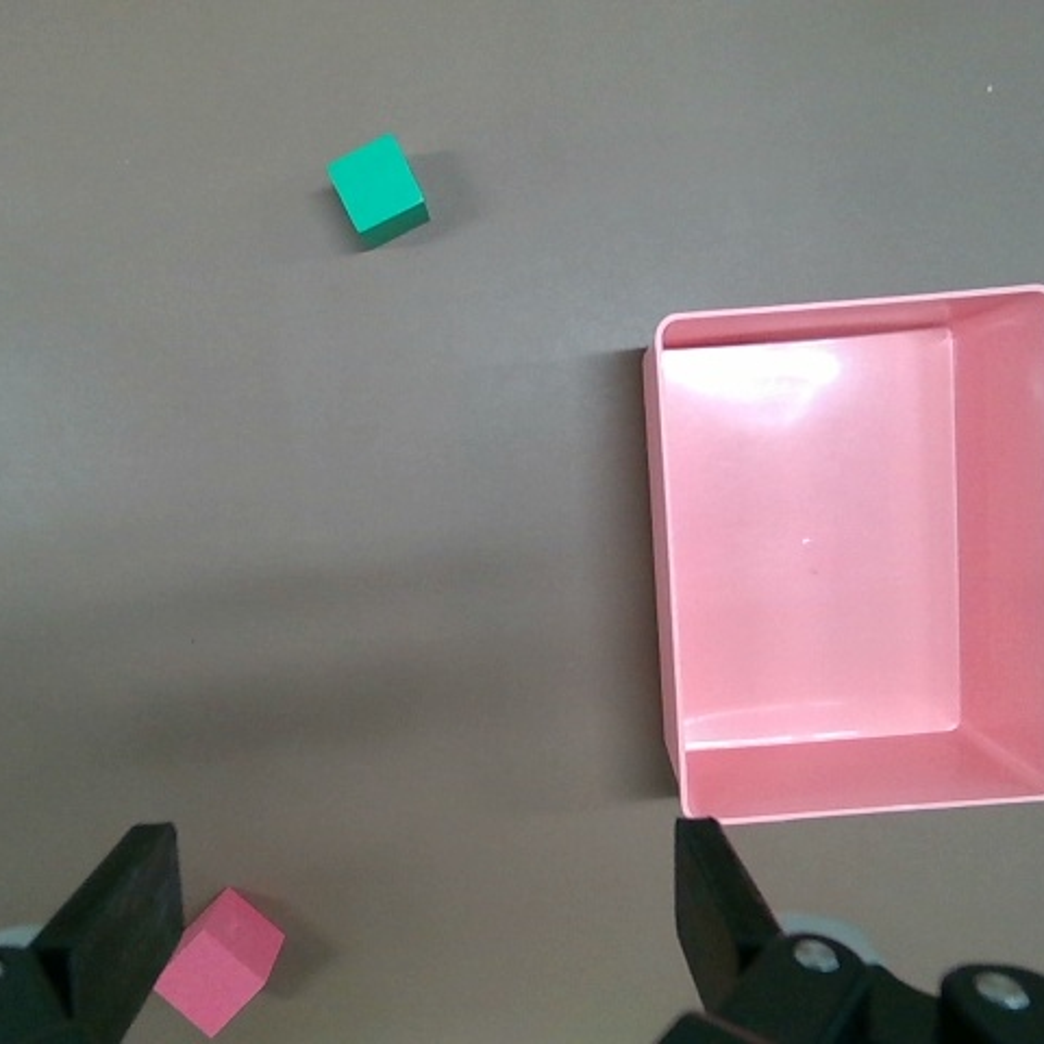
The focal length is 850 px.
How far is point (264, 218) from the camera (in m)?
0.597
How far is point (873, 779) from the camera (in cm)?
56.7
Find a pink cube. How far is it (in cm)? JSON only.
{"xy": [220, 966], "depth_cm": 59.0}
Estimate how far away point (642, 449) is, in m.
0.612
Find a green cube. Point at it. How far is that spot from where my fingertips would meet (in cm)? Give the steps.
Where the fingertips would meet: at (428, 831), depth ≈ 16.4 cm
Green cube: at (379, 190), depth ≈ 54.7 cm
Forward = object depth - fingertip depth = 54.7 - 16.4 = 38.3 cm
Right of the fingertips ≈ -5.7 cm
Down from the fingertips ≈ -27.8 cm
Straight-line distance = sqrt(forward^2 + right^2 + down^2) = sqrt(38.3^2 + (-5.7)^2 + (-27.8)^2) = 47.7 cm
